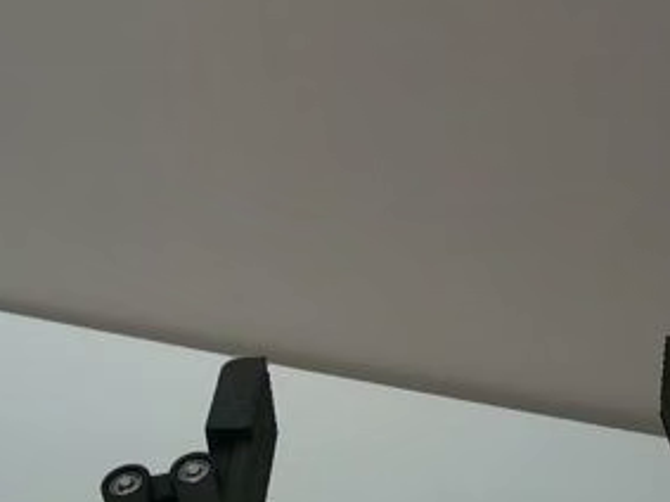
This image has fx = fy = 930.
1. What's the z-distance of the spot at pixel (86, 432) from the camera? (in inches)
18
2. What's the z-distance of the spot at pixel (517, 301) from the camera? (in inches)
18
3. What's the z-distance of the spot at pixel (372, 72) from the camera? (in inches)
17
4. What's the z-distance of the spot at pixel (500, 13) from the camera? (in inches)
16
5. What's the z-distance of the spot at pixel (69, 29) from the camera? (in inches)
19
